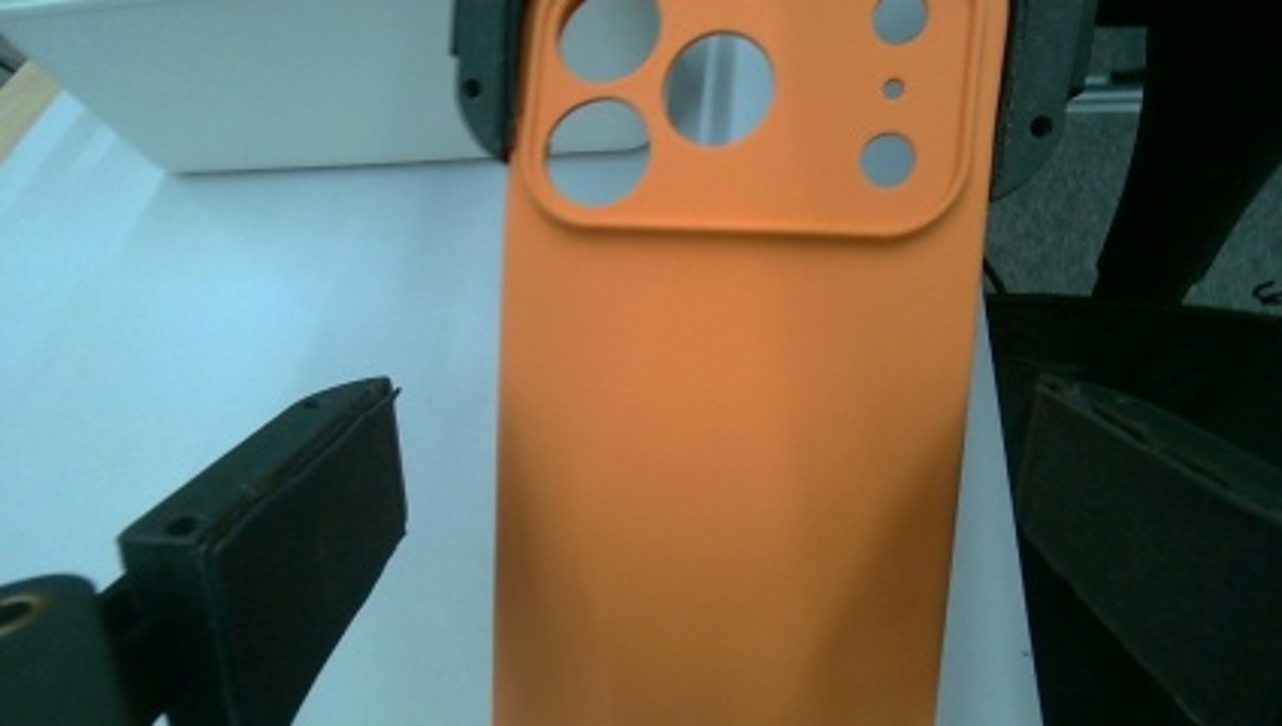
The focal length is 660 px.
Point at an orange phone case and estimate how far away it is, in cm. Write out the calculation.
Position in the image: (742, 310)
Opposite edges: (504, 350), (969, 373)
Size in pixels = √((969 - 504)² + (373 - 350)²) = 466 px
Physical size ≈ 6.7 cm
Distance = focal length · physical size / size in pixels = 660 · 6.7 / 466 = 9.5 cm
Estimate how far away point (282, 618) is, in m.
0.07
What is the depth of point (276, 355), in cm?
26.7
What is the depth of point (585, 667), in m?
0.11
